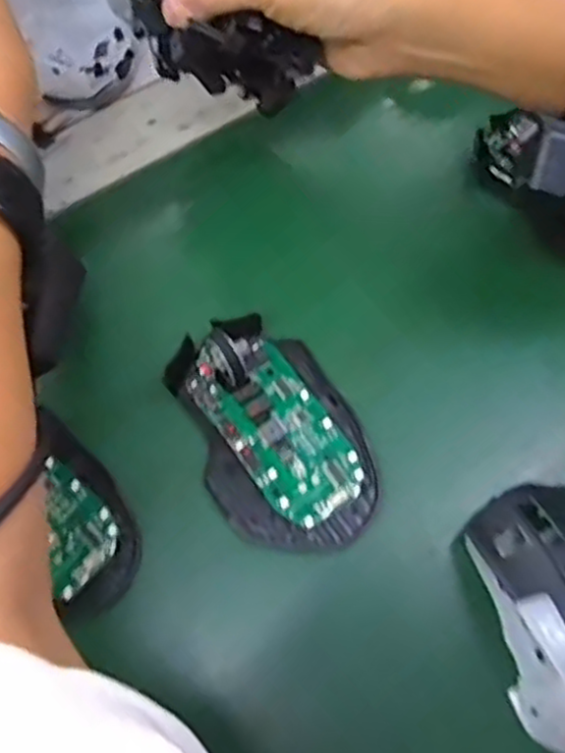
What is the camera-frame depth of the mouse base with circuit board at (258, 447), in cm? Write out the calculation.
Edges: (227, 319), (323, 552)
Actual size across the line of sight ≈ 11.2 cm
Size in the image = √((323 − 227)² + (552 − 319)²) = 252 px
Focal length ≈ 730 px
Distance from the camera = focal length × actual size ÷ size in the image = 730 × 11.2 ÷ 252 = 32.4 cm
